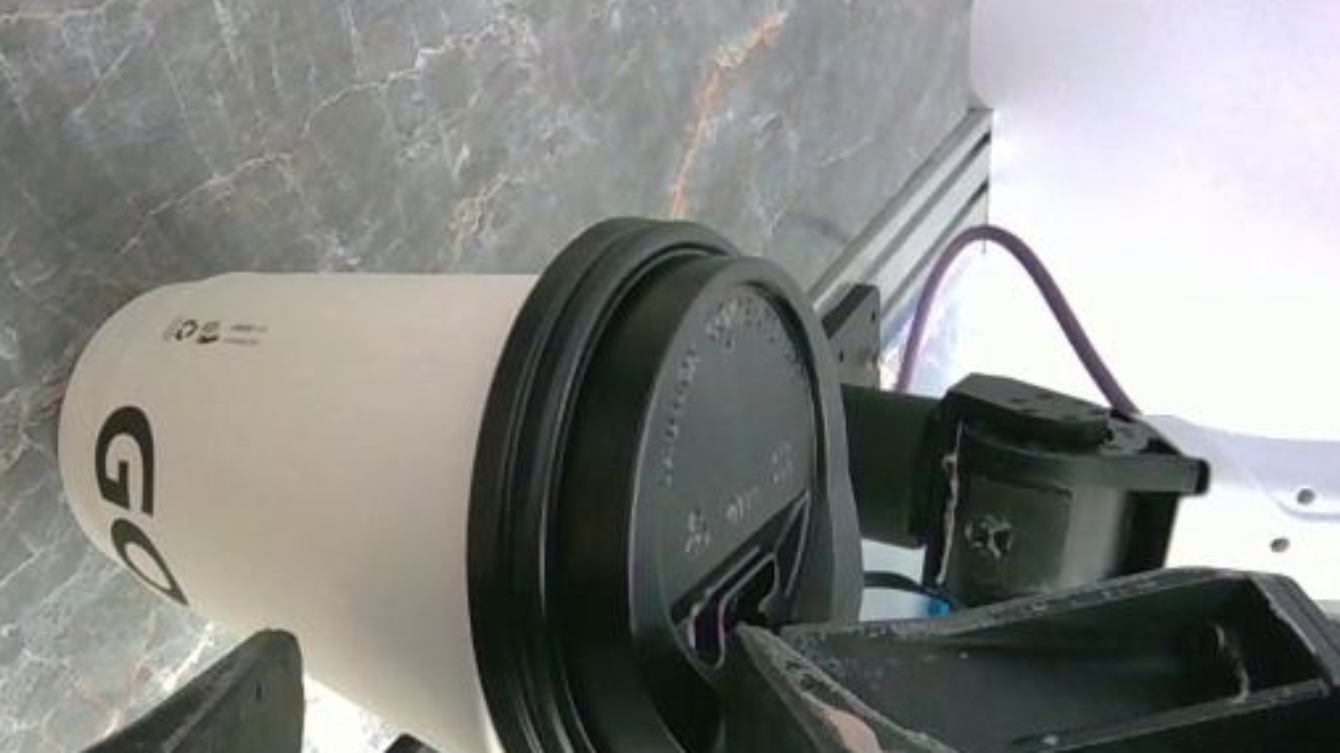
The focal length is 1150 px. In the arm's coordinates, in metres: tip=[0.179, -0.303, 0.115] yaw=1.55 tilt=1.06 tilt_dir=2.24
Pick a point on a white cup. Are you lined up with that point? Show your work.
White cup: pixel (305, 416)
Where the gripper would land, going straight down: (508, 655)
Gap right in the picture ≈ 0.001 m
Gap up in the picture ≈ 0.027 m
Picture right, in the arm's axes = (cos(yaw), sin(yaw)) = (cos(1.55), sin(1.55)) = (0.021, 1.000)
Picture up, in the arm's axes = (-sin(yaw), cos(yaw)) = (-1.000, 0.021)
Move = gap right × picture right + gap up × picture up = 0.001 × (0.021, 1.000) + 0.027 × (-1.000, 0.021) = (-0.027, 0.002) m
Goal = tip + move = (0.179, -0.303) + (-0.027, 0.002) = (0.152, -0.301) m
Distance to move = √((-0.027)² + 0.002²) = 0.027 m
Lined up (within 0.02 m)? 0.027 ≥ 0.02, so no
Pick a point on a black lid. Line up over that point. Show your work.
Black lid: pixel (664, 516)
Where the gripper would land, going straight down: (508, 655)
Gap right in the picture ≈ 0.012 m
Gap up in the picture ≈ 0.018 m
Picture right, in the arm's axes = (cos(yaw), sin(yaw)) = (cos(1.55), sin(1.55)) = (0.021, 1.000)
Picture up, in the arm's axes = (-sin(yaw), cos(yaw)) = (-1.000, 0.021)
Move = gap right × picture right + gap up × picture up = 0.012 × (0.021, 1.000) + 0.018 × (-1.000, 0.021) = (-0.018, 0.012) m
Goal = tip + move = (0.179, -0.303) + (-0.018, 0.012) = (0.161, -0.291) m
Distance to move = √((-0.018)² + 0.012²) = 0.022 m
Lined up to begin with (within 0.02 m)? 0.022 ≥ 0.02, so no
